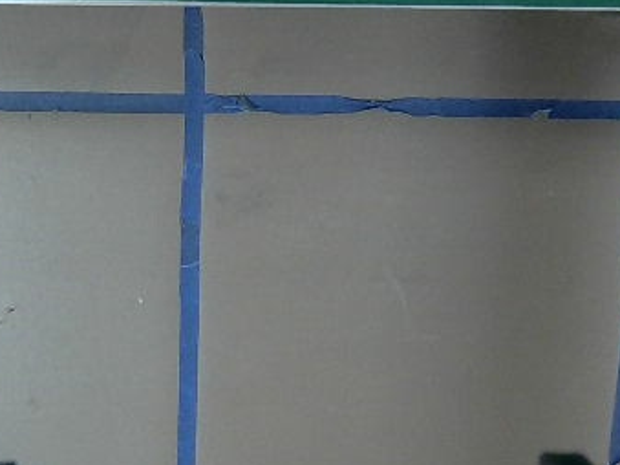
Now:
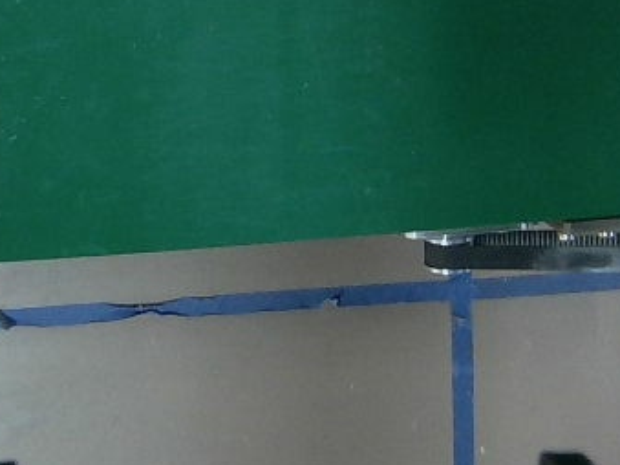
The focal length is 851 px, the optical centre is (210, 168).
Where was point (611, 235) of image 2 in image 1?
out of view
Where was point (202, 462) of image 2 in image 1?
[406, 254]
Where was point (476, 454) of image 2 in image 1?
out of view
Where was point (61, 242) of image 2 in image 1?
out of view
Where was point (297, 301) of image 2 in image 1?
[512, 109]
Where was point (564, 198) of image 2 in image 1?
out of view
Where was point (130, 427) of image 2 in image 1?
[346, 216]
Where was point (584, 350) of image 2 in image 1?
out of view
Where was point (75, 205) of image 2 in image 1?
out of view
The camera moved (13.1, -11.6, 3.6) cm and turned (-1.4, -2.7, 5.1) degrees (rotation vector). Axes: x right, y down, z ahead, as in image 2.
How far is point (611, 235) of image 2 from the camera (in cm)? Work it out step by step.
In image 1: out of view, so can't triangulate
Estimated depth ≈ 31.5 cm
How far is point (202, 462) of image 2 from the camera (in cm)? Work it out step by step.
In image 1: (406, 254)
Lens distortion: small
Corrected for the turn = (406, 254) rotated by (1.4, 2.7, -5.1) degrees = (454, 214)
Disparity in x = 454 − 202 = 252 px
Pixels from centre = 454 − 210 = 244 px
Depth = (focal length × move right − pixels from centre × move ahead) ÷ disparity = (851 × 13.1 − 244 × 3.6) ÷ 252 = (11148.1 − 878.4) ÷ 252 = 10269.7 ÷ 252 = 40.8 cm
